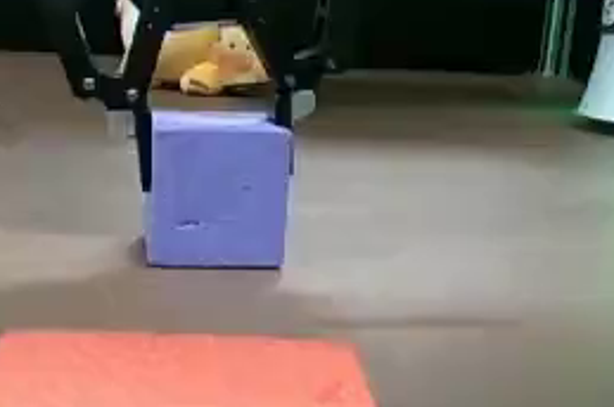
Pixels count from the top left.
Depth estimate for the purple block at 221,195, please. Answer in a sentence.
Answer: In this image, the depth of the purple block at 221,195 is roughly 39.4 centimeters.
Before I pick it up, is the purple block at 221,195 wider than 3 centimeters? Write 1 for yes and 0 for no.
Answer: 1
